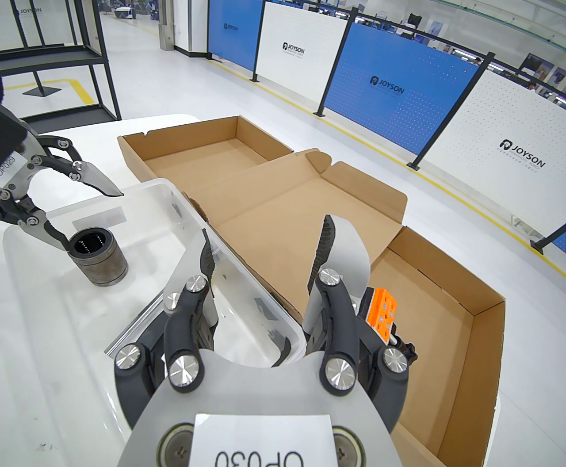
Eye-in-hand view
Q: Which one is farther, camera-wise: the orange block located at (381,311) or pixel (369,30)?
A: pixel (369,30)
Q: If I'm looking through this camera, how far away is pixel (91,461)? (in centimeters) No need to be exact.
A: 19 cm
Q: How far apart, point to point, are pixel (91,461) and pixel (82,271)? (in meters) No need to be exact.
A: 0.20 m
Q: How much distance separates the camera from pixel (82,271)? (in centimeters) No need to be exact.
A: 27 cm
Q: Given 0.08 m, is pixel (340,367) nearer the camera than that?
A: yes
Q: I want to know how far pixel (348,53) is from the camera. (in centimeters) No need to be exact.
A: 222 cm
